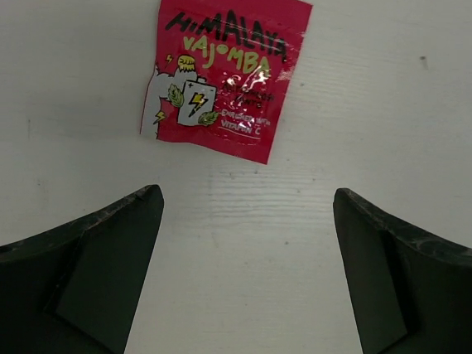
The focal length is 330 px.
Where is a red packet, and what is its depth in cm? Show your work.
Location: (229, 34)
Edges: (156, 46), (289, 81)
Size in pixels = √((289 - 156)² + (81 - 46)²) = 138 px
True size ≈ 8.5 cm
Depth = focal length × true size / size in pixels = 330 × 8.5 / 138 = 20.3 cm
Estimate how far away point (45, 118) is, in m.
0.200
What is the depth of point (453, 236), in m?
0.273
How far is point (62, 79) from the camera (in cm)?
19.5
